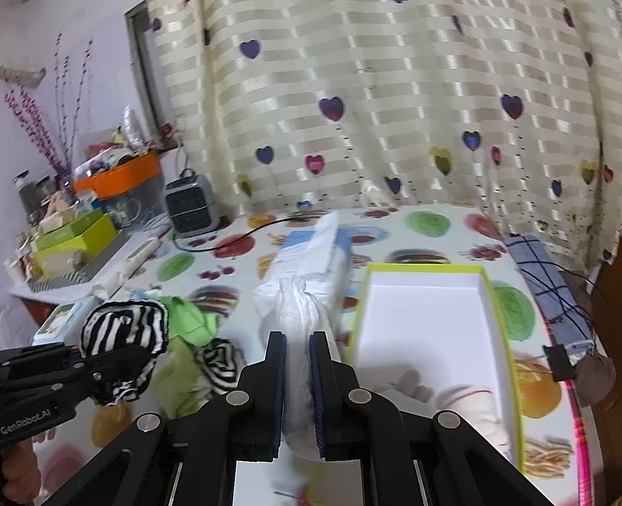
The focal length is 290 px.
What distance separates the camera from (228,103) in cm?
62.7

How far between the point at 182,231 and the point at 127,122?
0.478m

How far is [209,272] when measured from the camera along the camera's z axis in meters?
0.477

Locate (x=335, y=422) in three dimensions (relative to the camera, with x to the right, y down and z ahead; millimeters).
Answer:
(7, 47, 71)

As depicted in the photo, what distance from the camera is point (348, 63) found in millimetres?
538

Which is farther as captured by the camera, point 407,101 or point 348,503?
point 407,101

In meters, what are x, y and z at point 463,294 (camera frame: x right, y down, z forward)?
(0.192, 0.049, 0.324)

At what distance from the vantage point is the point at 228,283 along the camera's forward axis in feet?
1.432

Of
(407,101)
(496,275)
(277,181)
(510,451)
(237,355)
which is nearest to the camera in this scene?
(510,451)

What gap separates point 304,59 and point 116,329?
66.5 cm

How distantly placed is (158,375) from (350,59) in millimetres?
668

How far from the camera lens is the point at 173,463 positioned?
0.056m

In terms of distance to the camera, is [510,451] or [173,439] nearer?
[173,439]

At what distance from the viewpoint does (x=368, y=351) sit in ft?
0.919

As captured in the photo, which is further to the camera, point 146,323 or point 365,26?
point 365,26

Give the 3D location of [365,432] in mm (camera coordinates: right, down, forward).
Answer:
(15, 48, 67)

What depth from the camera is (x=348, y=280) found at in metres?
0.375

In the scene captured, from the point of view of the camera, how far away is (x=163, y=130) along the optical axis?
0.801 metres

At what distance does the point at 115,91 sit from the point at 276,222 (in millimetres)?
750

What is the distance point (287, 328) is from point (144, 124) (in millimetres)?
927

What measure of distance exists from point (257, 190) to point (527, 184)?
28.53 inches

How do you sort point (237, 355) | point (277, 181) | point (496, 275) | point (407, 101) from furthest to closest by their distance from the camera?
point (277, 181), point (407, 101), point (496, 275), point (237, 355)

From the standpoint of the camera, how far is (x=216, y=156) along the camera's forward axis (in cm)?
68.9
